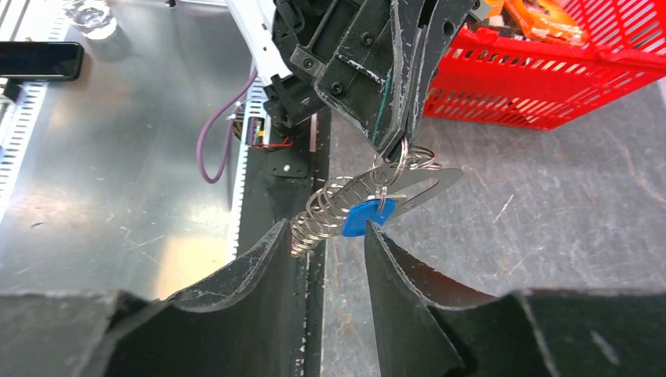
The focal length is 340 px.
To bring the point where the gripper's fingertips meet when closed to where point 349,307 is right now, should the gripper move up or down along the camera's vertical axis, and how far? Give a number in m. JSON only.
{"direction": "down", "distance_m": 0.164}

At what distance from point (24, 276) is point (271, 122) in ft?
1.406

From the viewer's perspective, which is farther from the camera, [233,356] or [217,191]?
[217,191]

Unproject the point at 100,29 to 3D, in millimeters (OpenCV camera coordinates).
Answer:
(-415, -287, 602)

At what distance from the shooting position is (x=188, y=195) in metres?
0.544

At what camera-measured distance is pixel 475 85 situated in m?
0.510

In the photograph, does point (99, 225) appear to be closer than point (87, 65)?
Yes

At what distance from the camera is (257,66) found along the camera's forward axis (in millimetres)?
458

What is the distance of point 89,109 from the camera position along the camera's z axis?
0.572 meters

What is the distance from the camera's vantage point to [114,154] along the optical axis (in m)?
0.552

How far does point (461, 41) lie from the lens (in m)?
0.407

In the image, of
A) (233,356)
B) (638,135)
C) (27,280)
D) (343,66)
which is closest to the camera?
(233,356)

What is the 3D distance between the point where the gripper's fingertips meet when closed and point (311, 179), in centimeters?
42.9

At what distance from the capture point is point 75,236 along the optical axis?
50.7 cm

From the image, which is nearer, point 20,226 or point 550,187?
point 20,226

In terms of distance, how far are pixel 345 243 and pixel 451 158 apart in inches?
9.87

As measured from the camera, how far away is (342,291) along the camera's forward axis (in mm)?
525

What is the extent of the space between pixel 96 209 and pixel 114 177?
0.055 metres

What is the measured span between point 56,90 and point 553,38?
81.0cm

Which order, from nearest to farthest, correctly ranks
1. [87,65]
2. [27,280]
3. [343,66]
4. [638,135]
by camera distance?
1. [343,66]
2. [27,280]
3. [87,65]
4. [638,135]

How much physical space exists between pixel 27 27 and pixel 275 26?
580 millimetres

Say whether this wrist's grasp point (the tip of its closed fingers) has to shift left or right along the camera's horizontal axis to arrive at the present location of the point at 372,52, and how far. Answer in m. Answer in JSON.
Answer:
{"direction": "right", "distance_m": 0.024}

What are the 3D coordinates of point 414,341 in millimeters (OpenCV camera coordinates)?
(15, 28, 61)

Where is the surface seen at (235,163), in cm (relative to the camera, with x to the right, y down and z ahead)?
(-16.2, -4.3, 56.9)

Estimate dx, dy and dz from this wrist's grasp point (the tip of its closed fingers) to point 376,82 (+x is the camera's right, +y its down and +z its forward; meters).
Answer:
(0.024, -0.069, 0.013)

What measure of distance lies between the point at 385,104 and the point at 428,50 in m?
0.037

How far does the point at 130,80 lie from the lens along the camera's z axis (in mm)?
597
